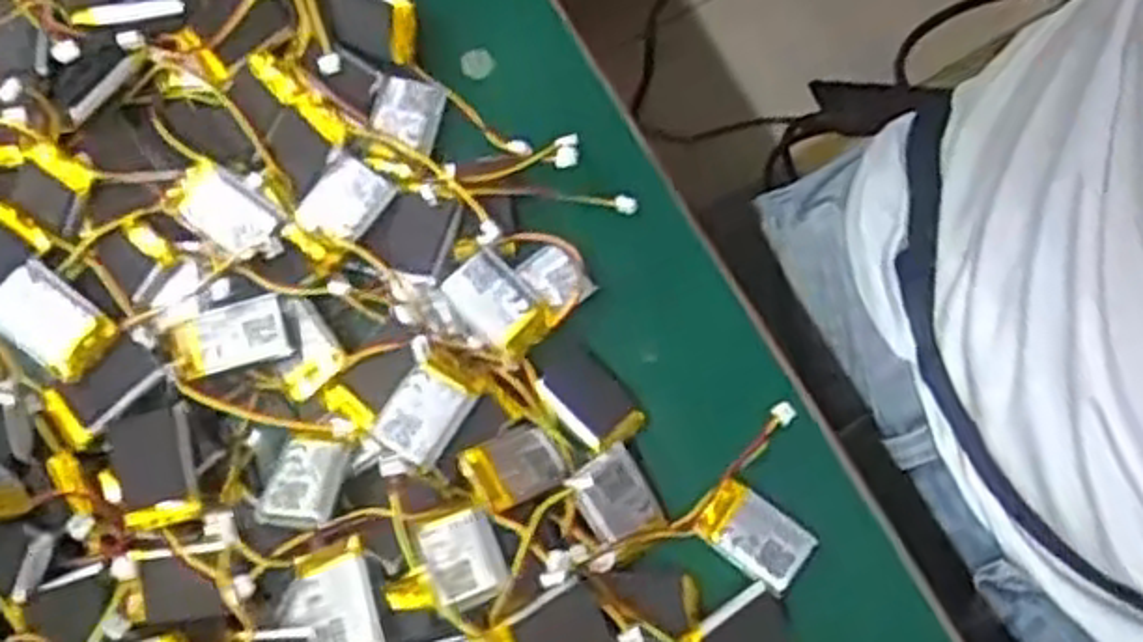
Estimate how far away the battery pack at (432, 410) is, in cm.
32.8
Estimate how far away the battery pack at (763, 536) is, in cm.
34.1
